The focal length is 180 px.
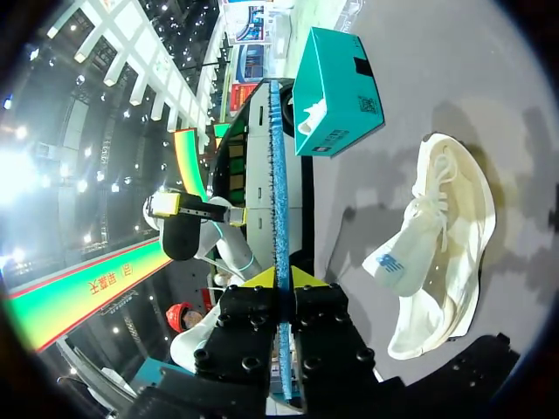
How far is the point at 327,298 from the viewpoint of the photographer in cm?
7.6

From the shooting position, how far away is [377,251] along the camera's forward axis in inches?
6.30

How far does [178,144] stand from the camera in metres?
5.99

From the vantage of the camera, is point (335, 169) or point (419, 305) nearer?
point (419, 305)

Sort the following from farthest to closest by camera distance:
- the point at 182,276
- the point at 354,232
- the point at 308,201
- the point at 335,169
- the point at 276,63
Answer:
the point at 182,276 → the point at 276,63 → the point at 308,201 → the point at 335,169 → the point at 354,232

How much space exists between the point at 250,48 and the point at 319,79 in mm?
7915

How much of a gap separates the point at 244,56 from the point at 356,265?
823.1 centimetres

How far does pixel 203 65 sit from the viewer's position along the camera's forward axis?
19.536 ft

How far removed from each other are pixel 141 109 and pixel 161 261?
5362 millimetres

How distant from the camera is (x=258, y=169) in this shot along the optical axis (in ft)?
8.40

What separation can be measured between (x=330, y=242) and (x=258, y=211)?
1898mm

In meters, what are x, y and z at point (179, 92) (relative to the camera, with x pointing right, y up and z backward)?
(-4.204, 4.373, -5.707)

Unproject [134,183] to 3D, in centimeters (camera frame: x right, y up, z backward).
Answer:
(-474.4, 54.7, -451.6)

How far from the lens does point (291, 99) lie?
2667 mm

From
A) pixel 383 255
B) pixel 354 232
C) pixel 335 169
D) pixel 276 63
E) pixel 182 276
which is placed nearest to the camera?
pixel 383 255

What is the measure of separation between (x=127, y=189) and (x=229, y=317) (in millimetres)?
6332

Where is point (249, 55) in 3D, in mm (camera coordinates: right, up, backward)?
(-1376, 5895, -5717)

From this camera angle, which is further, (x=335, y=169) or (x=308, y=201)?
(x=308, y=201)

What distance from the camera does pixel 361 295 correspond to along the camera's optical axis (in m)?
0.45

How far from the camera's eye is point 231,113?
20.464 feet

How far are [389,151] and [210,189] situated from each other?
8.388 feet

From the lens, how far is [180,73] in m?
5.43
